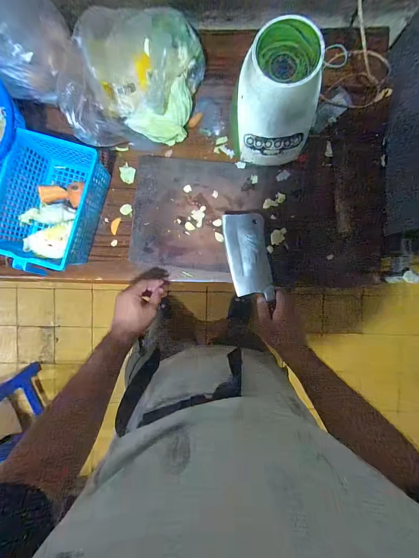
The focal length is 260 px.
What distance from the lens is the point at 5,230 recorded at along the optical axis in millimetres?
531

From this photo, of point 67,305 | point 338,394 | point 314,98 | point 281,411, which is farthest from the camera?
point 67,305

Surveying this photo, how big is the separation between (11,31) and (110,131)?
0.224m

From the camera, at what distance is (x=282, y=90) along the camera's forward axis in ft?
1.429

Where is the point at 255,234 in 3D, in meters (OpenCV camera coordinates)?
(0.096, -0.093, 0.538)

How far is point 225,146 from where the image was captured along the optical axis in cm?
59.0

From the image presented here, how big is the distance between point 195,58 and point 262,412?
654 millimetres

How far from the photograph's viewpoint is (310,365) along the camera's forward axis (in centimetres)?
45.0

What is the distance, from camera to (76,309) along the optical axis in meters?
1.412

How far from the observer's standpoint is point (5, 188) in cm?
50.8

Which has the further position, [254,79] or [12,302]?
[12,302]

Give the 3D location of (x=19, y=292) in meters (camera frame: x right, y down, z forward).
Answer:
(-1.068, 0.079, 1.460)

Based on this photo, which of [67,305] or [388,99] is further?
[67,305]

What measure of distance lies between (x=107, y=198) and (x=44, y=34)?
322 mm

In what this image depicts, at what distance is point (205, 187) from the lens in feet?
1.932

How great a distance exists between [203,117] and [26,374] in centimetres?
150.9

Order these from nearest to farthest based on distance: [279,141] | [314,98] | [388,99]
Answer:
1. [314,98]
2. [279,141]
3. [388,99]

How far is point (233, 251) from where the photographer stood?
21.35 inches

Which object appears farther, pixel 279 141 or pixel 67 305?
pixel 67 305

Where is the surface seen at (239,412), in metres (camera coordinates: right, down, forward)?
(0.031, 0.138, 0.268)

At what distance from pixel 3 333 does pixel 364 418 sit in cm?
177.4

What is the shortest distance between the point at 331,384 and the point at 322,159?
18.46 inches

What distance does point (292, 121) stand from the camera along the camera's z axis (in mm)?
479
